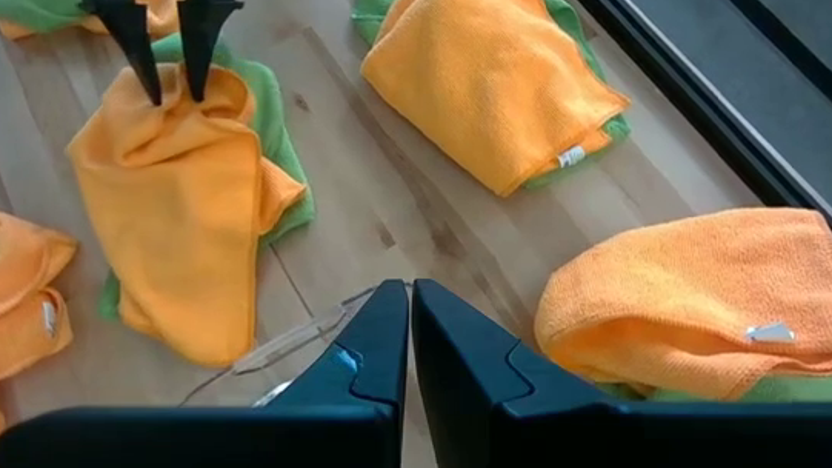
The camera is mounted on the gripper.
Query: Would the hand remain short of the orange towel located at [186, 194] following a 200mm forward move along its axis?
a. No b. Yes
Result: b
Query: Figure out whether the cloth located at [512, 105] lies left or right of the hand.
a. right b. left
Result: a
Query: Please estimate how far the cloth located at [512, 105] lies ahead of the gripper tips along its pointing axis.
a. 468mm b. 772mm c. 1274mm d. 283mm
Result: d
Query: Relative to the gripper, how far over to the left or right is the orange towel located at [186, 194]?
a. right: 147mm b. left: 147mm
Result: b
Query: For the cloth located at [512, 105], give the up-or-down offset from the gripper's boresight in the wrist image. (Unit: mm)
Result: up: 6mm
